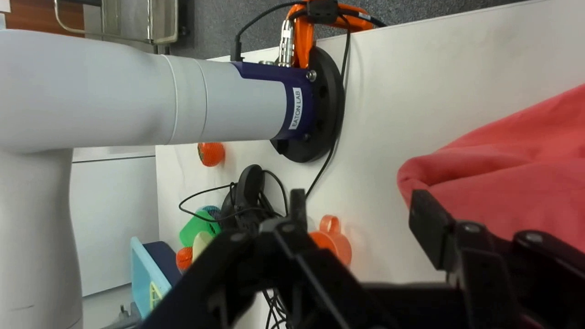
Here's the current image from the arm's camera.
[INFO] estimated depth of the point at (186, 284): 9.4 centimeters.
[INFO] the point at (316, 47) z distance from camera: 43.3 centimeters.
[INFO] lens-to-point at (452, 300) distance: 9.0 centimeters.
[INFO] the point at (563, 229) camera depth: 21.1 centimeters.
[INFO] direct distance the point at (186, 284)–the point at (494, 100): 28.4 centimeters.
